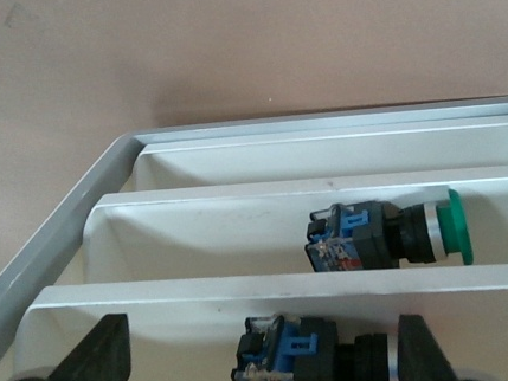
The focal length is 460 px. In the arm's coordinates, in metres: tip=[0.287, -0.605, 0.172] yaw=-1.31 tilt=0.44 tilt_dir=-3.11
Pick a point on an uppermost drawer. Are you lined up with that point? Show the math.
Uppermost drawer: at (343, 153)
Spot straight below the gripper: (272, 301)
Offset right in the picture ≈ 0.027 m
Offset up in the picture ≈ -0.003 m
Picture right, in the arm's axes = (cos(yaw), sin(yaw)) = (cos(-1.31), sin(-1.31)) = (0.258, -0.966)
Picture up, in the arm's axes = (-sin(yaw), cos(yaw)) = (0.966, 0.258)
Move = offset right × picture right + offset up × picture up = 0.027 × (0.258, -0.966) + (-0.003) × (0.966, 0.258) = (0.004, -0.027) m
Target = tip + move = (0.287, -0.605) + (0.004, -0.027) = (0.291, -0.632) m
Length of the move = √(0.004² + (-0.027)²) = 0.027 m
Lined up (within 0.02 m)? 0.027 ≥ 0.02, so no
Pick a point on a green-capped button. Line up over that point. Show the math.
Green-capped button: at (431, 232)
Spot straight below the gripper: (272, 301)
Offset right in the picture ≈ 0.067 m
Offset up in the picture ≈ 0.004 m
Picture right, in the arm's axes = (cos(yaw), sin(yaw)) = (cos(-1.31), sin(-1.31)) = (0.258, -0.966)
Picture up, in the arm's axes = (-sin(yaw), cos(yaw)) = (0.966, 0.258)
Move = offset right × picture right + offset up × picture up = 0.067 × (0.258, -0.966) + 0.004 × (0.966, 0.258) = (0.021, -0.064) m
Target = tip + move = (0.287, -0.605) + (0.021, -0.064) = (0.308, -0.669) m
Length of the move = √(0.021² + (-0.064)²) = 0.067 m
Lined up before the move (within 0.02 m)? 0.067 ≥ 0.02, so no
